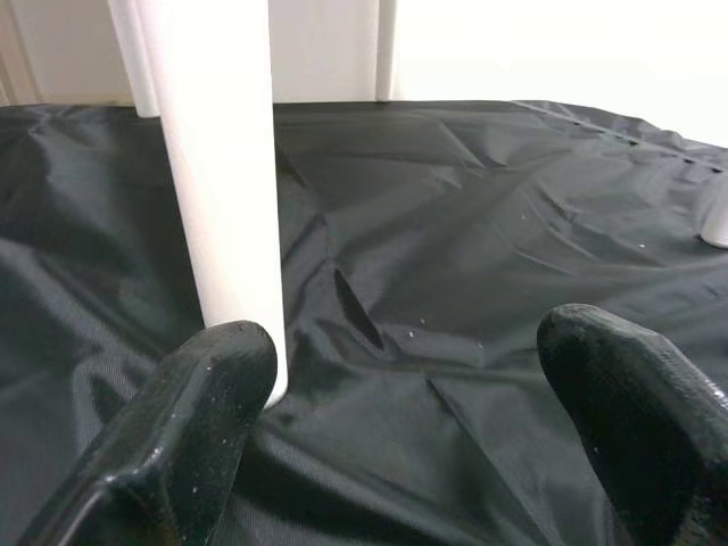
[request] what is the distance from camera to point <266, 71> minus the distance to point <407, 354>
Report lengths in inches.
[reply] -2.4 in.
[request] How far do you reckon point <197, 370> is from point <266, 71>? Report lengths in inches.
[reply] 3.9 in.
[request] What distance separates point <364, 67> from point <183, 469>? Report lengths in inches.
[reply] 26.7 in.
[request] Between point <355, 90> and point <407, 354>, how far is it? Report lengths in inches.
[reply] 22.7 in.
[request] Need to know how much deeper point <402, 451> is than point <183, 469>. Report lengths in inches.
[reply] 3.7 in.
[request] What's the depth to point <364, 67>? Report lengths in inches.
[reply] 26.0 in.
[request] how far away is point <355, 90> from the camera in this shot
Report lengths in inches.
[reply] 27.0 in.
